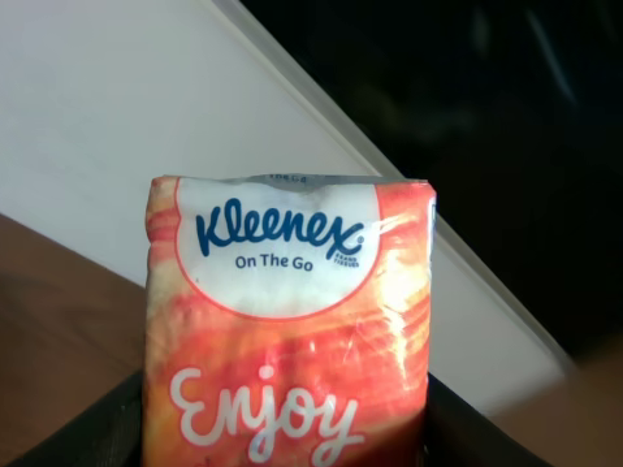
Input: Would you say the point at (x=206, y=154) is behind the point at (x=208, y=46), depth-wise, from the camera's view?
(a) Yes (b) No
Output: a
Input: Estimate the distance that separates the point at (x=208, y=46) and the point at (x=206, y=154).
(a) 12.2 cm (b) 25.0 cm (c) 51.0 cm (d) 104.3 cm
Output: a
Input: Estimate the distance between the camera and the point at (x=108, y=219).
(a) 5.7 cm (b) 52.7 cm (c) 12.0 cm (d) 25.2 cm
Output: b
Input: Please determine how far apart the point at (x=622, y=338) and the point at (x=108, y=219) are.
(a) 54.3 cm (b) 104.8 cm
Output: b
